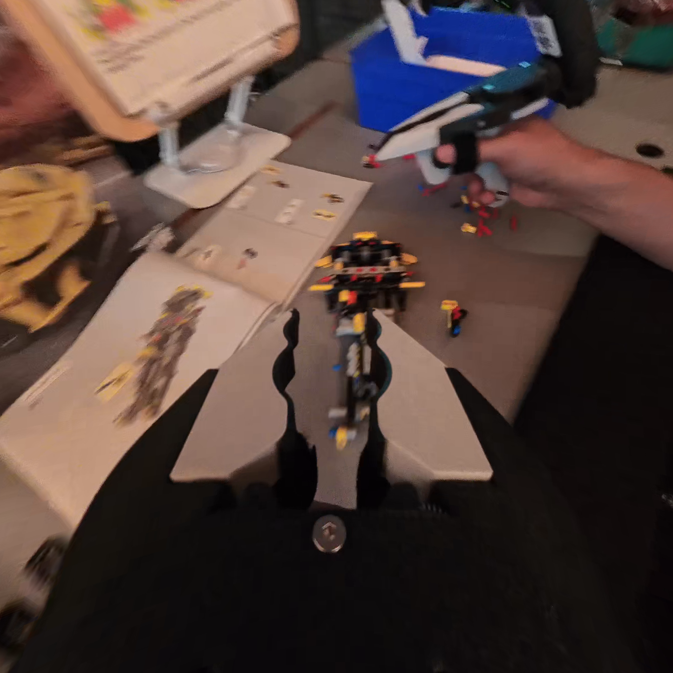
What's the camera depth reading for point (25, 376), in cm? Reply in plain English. It's 30.4 centimeters away.
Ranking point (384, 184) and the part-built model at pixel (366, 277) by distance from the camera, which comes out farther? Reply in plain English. Point (384, 184) is deeper.
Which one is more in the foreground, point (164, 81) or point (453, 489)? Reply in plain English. Point (453, 489) is closer to the camera.
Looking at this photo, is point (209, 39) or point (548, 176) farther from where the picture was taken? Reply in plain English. Point (209, 39) is more distant.
